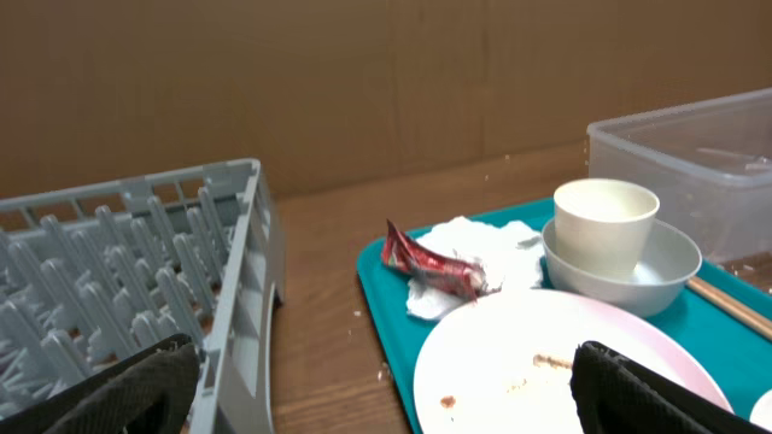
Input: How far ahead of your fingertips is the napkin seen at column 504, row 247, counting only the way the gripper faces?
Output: 25.6 cm along the approach axis.
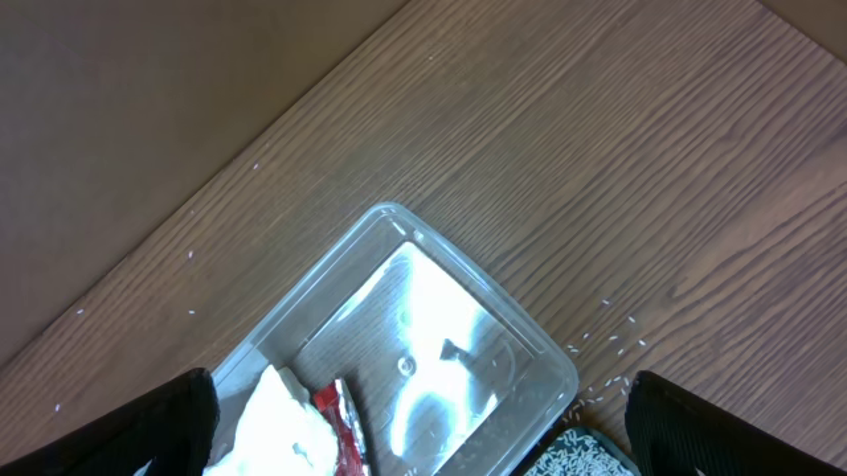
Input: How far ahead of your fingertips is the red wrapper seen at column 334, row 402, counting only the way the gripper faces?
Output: 19.3 cm along the approach axis.
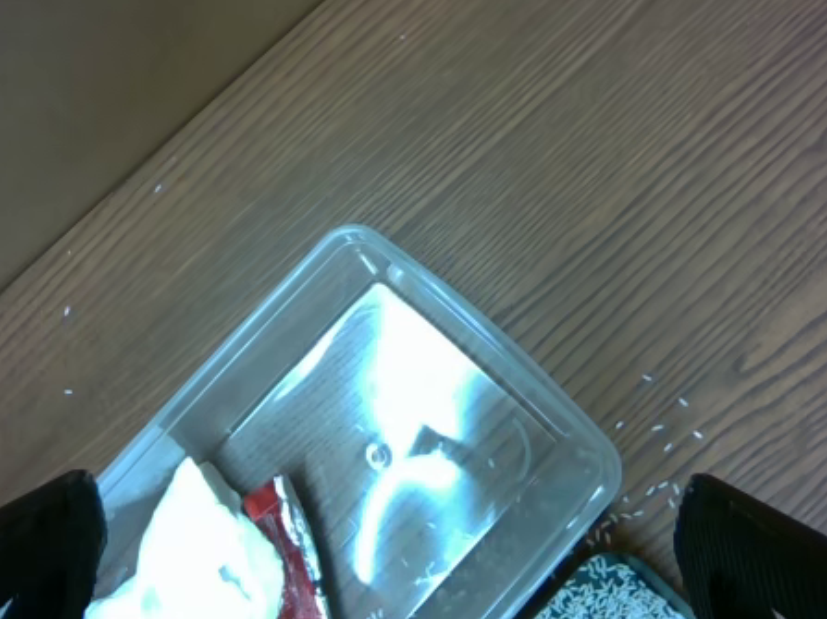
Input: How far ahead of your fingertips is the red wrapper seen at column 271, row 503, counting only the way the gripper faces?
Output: 20.0 cm along the approach axis.
